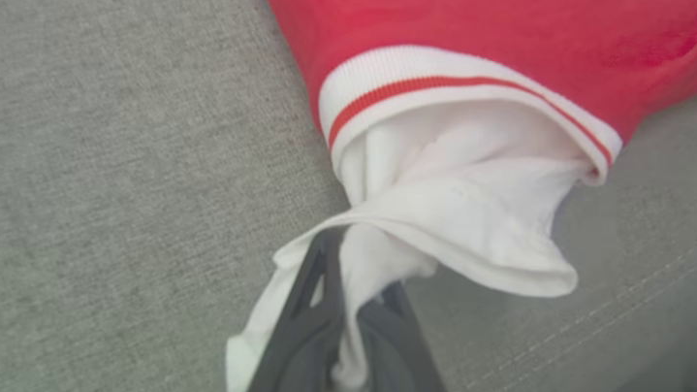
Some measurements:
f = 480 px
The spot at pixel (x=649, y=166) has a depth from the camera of 17 centimeters.
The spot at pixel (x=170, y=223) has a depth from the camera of 14 centimeters.
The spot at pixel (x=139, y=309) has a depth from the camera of 13 centimeters.
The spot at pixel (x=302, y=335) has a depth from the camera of 7 centimeters.
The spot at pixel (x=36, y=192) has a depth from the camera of 13 centimeters.
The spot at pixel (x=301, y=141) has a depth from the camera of 15 centimeters.
